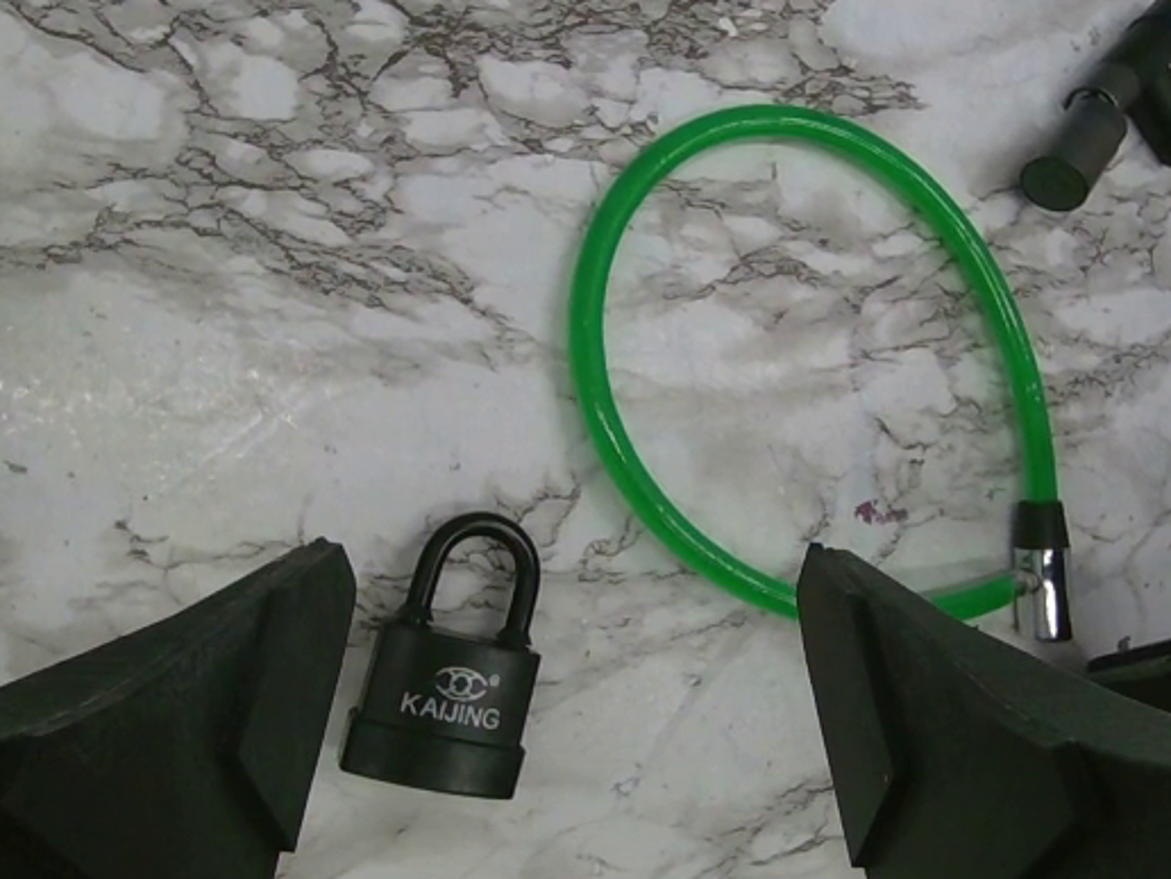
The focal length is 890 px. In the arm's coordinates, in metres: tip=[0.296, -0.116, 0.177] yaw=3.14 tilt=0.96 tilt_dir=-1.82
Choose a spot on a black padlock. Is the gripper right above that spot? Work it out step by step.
Black padlock: pixel (448, 684)
Going straight down, the gripper lands at: (443, 535)
Gap right in the image ≈ 0.000 m
Gap up in the image ≈ -0.046 m
Image right, in the arm's axes = (cos(yaw), sin(yaw)) = (cos(3.14), sin(3.14)) = (-1.000, 0.002)
Image up, in the arm's axes = (-sin(yaw), cos(yaw)) = (-0.002, -1.000)
Move = gap right * image right + gap up * image up = 0.000 * (-1.000, 0.002) + (-0.046) * (-0.002, -1.000) = (0.000, 0.046) m
New position = tip + move = (0.296, -0.116) + (0.000, 0.046) = (0.296, -0.070) m
Length of the move = sqrt(0.000^2 + 0.046^2) = 0.046 m
Lined up (within 0.02 m)? 0.046 >= 0.02, so no
